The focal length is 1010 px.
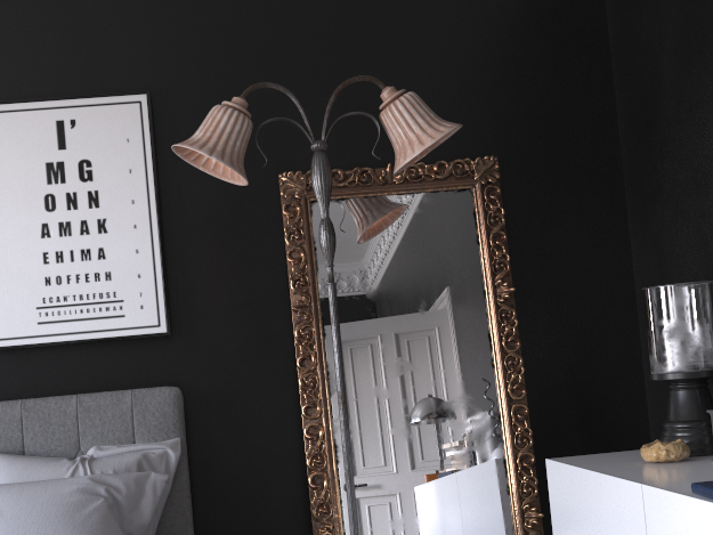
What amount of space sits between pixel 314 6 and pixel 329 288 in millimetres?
1490

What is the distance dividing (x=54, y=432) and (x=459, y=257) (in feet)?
6.25

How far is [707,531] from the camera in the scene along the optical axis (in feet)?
8.79

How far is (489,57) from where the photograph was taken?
4.70 metres

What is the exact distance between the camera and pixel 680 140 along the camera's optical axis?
4.15 meters

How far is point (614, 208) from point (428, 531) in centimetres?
169

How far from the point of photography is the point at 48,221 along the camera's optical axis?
4.32 meters

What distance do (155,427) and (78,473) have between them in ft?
1.30

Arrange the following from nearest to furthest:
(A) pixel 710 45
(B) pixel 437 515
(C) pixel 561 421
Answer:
(A) pixel 710 45 < (B) pixel 437 515 < (C) pixel 561 421

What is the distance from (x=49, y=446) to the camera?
161 inches

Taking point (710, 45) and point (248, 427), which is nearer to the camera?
point (710, 45)

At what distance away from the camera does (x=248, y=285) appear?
445 centimetres

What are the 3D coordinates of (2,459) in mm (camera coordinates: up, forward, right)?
(-768, 3945, -1420)

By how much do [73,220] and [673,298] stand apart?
246 cm

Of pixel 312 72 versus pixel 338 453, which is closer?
pixel 338 453

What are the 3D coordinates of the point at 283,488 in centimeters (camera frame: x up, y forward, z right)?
(-97, 438, -32)

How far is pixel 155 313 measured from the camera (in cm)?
434

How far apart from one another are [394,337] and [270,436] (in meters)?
0.69

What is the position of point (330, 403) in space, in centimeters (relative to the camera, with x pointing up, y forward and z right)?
(-58, 433, -11)

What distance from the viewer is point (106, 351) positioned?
4342 mm

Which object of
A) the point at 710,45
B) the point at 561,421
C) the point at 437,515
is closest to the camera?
the point at 710,45

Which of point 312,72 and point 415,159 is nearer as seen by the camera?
point 415,159

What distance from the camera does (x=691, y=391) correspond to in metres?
3.75
